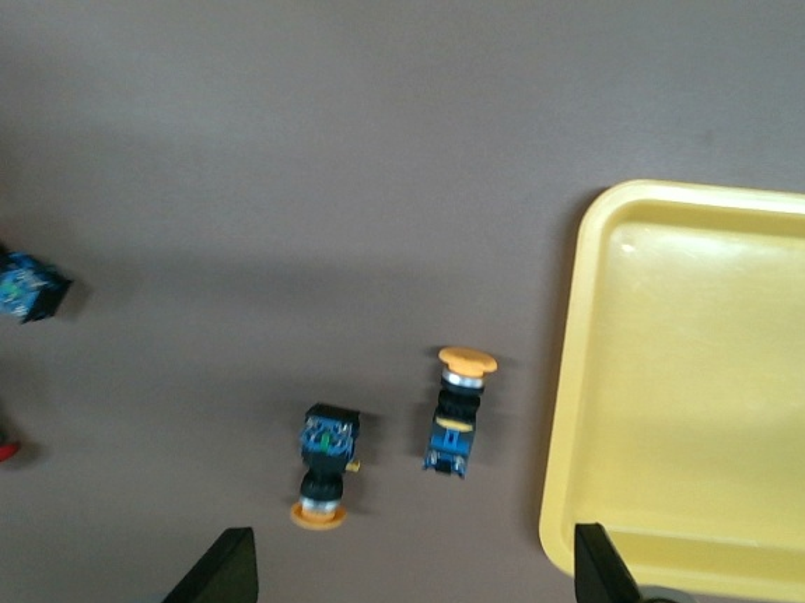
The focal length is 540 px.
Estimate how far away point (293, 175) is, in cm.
35.9
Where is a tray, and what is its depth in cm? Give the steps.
Location: (730, 391)
Edge pixels: (715, 593), (751, 190)
Size in pixels = sqrt((751 - 715)**2 + (593 - 190)**2) = 405 px
Actual size ~ 26.5 cm
Distance = focal length * actual size / size in pixels = 540 * 26.5 / 405 = 35.3 cm
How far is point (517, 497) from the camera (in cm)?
38.9
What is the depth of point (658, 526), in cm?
38.7
